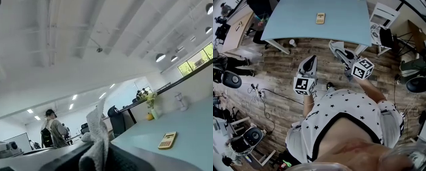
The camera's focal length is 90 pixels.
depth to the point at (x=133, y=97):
16.1 ft.
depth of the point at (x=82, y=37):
9.3 ft.
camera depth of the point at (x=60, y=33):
7.4 ft.
